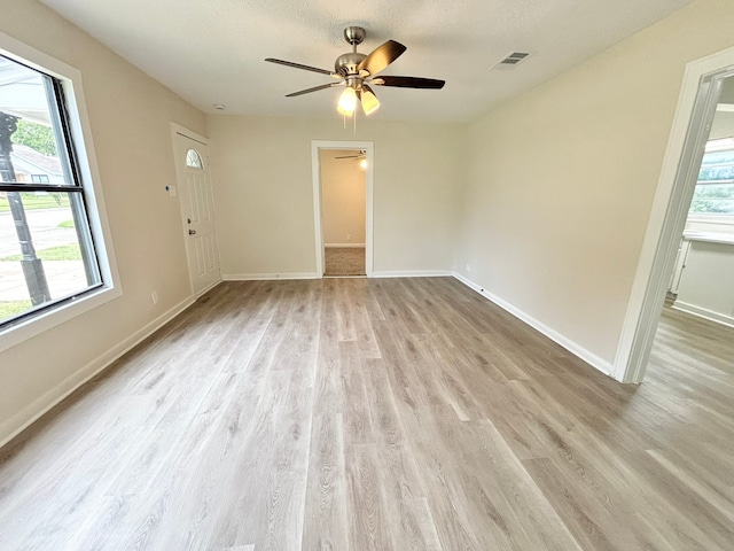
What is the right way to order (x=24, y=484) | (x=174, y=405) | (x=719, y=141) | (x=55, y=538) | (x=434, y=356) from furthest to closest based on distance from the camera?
(x=719, y=141) → (x=434, y=356) → (x=174, y=405) → (x=24, y=484) → (x=55, y=538)

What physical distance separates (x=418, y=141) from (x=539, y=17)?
9.49 feet

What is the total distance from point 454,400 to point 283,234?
3.82 m

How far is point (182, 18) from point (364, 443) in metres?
3.06

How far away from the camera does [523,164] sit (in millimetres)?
3408

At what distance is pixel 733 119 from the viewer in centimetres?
368

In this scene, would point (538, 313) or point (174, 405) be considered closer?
point (174, 405)

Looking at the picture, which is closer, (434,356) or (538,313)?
(434,356)

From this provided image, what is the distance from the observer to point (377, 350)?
2.73 metres

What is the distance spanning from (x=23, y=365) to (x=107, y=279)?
873mm

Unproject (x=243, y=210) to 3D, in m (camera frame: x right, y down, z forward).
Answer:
(-1.99, -1.05, 4.74)

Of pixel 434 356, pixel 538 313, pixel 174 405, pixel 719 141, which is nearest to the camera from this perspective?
pixel 174 405

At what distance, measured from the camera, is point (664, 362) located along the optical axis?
8.32ft

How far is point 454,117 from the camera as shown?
14.7 feet

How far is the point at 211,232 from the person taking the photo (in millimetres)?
4547

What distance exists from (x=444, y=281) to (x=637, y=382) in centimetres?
296

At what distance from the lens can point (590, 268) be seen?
100 inches

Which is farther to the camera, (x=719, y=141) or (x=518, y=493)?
(x=719, y=141)

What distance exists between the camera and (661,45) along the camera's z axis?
6.46 ft

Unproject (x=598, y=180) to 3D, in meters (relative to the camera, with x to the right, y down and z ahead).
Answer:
(1.92, -0.79, 2.44)

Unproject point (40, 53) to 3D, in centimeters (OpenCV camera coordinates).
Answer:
(-210, -143, 188)

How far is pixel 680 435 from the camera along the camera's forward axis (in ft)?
5.76

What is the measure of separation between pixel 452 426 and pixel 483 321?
182 centimetres
